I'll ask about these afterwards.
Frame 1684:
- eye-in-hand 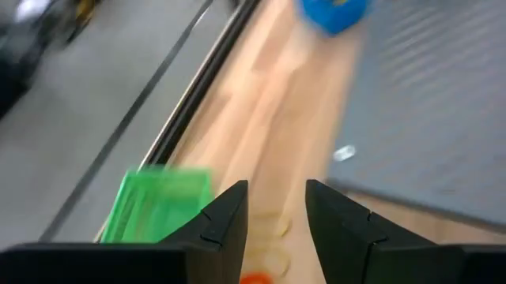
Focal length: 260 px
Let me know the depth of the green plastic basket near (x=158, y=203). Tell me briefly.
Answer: Somewhere near 33.9 centimeters.
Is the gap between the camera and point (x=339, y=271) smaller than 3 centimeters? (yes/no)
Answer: no
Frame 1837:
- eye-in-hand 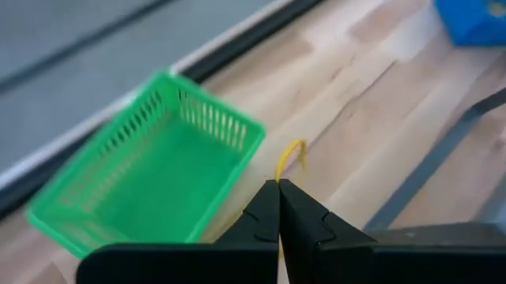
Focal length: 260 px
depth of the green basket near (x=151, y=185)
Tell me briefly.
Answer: Around 24.3 centimeters.
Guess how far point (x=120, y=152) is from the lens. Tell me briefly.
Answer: That's 22.6 centimeters.
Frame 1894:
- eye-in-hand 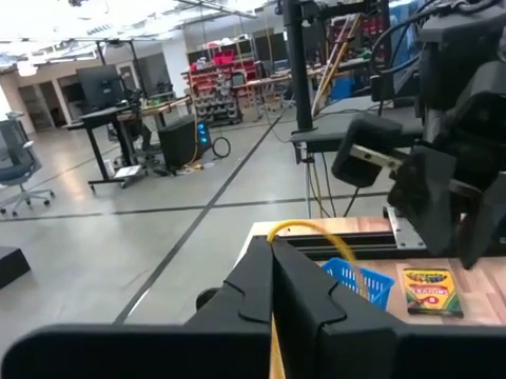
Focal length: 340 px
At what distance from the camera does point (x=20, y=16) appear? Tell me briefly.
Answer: Close to 489.7 centimeters.
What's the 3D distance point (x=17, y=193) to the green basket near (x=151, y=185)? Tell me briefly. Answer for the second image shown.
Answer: They're about 11.6 centimeters apart.
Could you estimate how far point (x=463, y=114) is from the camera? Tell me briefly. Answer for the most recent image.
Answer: The depth is 25.5 centimeters.
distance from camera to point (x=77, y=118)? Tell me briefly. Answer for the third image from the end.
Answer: About 179.1 centimeters from the camera.
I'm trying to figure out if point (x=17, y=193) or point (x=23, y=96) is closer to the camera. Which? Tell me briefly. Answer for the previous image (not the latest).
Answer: Point (x=17, y=193) is closest.
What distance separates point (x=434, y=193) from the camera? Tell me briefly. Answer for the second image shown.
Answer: It's about 26.0 centimeters away.
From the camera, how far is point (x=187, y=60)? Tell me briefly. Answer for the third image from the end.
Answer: I'd estimate 182.1 centimeters.
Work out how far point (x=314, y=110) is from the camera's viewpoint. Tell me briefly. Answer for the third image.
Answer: Estimated at 123.3 centimeters.
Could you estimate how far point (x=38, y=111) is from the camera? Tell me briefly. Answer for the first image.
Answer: Close to 192.0 centimeters.
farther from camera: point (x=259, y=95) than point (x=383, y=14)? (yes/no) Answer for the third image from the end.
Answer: yes
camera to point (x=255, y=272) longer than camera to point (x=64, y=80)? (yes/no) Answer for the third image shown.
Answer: no
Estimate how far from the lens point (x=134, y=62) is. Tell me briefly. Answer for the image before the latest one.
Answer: Approximately 123.3 centimeters.
